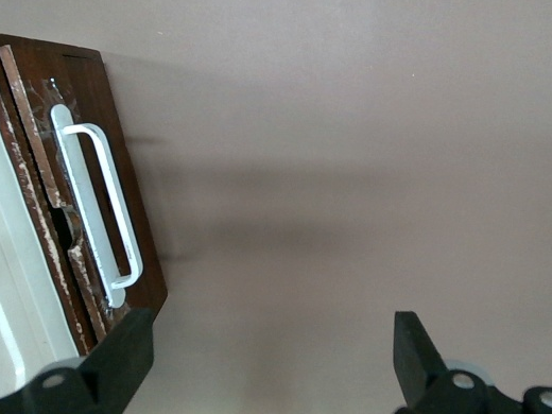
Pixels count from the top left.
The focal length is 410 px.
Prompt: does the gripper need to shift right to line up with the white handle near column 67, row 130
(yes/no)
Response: No.

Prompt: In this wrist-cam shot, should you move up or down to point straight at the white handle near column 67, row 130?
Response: Up.

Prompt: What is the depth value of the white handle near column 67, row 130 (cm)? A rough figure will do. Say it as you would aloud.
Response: Thirty-eight centimetres.

